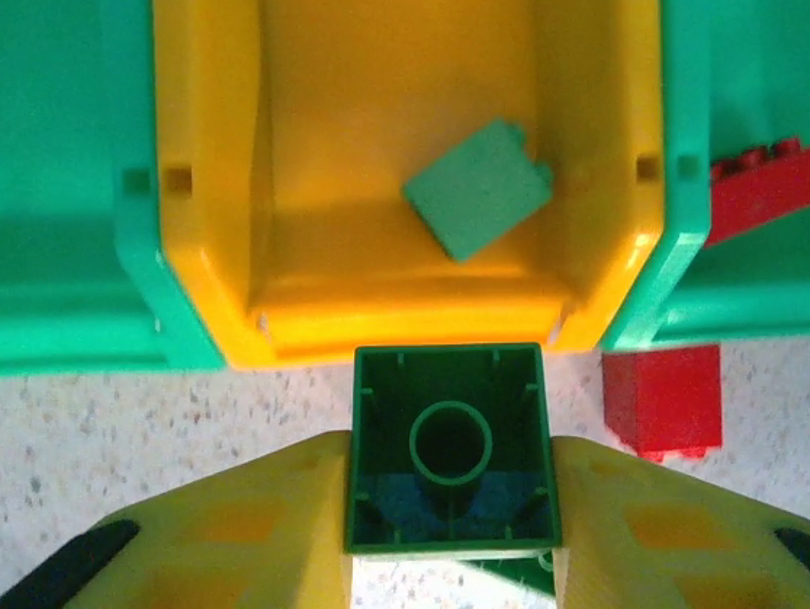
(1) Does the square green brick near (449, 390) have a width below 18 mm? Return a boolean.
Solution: false
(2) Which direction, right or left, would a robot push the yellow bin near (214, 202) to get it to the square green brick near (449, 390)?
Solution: right
